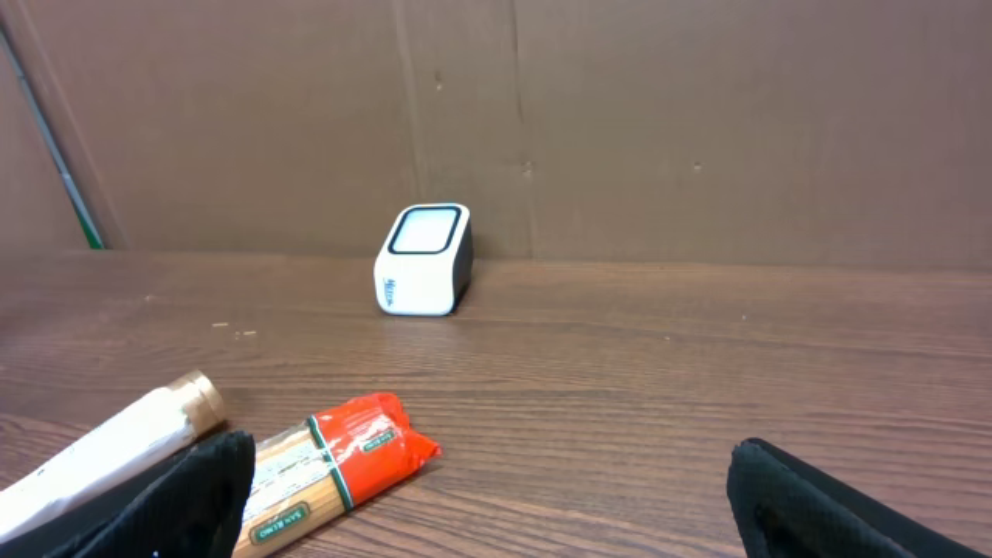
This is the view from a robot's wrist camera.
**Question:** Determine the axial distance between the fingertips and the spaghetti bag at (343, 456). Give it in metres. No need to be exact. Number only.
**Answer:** 0.17

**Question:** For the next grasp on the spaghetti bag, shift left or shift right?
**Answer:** left

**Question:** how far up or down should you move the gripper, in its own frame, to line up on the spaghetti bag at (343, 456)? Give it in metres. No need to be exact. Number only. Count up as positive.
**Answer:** -0.16

